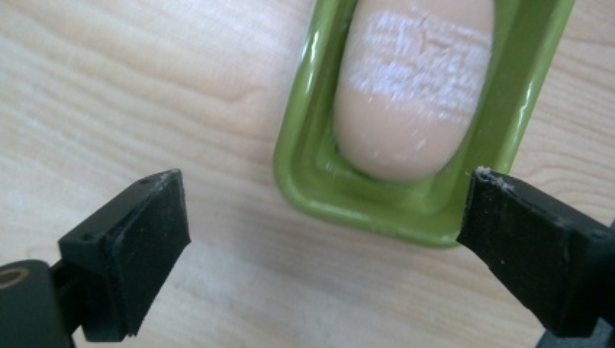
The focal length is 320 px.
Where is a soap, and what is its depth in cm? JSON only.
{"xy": [417, 50], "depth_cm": 11.6}
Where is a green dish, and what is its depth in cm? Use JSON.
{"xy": [430, 213], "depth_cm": 15.0}
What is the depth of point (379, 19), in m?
0.115
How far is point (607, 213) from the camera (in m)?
0.167
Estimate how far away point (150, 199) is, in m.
0.074
